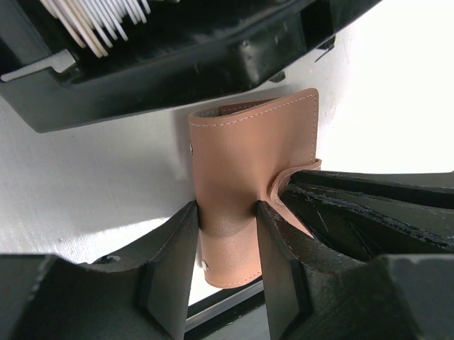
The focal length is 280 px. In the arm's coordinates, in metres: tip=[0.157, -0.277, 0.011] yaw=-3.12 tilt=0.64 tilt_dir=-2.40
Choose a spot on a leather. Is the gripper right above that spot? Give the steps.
Leather: pixel (250, 145)
Going straight down, the gripper lands at: (226, 206)
Gap right in the picture ≈ 0.008 m
Gap up in the picture ≈ 0.037 m
Picture right, in the arm's axes = (cos(yaw), sin(yaw)) = (cos(-3.12), sin(-3.12)) = (-1.000, -0.022)
Picture up, in the arm's axes = (-sin(yaw), cos(yaw)) = (0.022, -1.000)
Move = gap right × picture right + gap up × picture up = 0.008 × (-1.000, -0.022) + 0.037 × (0.022, -1.000) = (-0.007, -0.037) m
New position = tip + move = (0.157, -0.277) + (-0.007, -0.037) = (0.150, -0.314) m
Length of the move = √((-0.007)² + (-0.037)²) = 0.038 m
Lined up (within 0.02 m)? 0.038 ≥ 0.02, so no
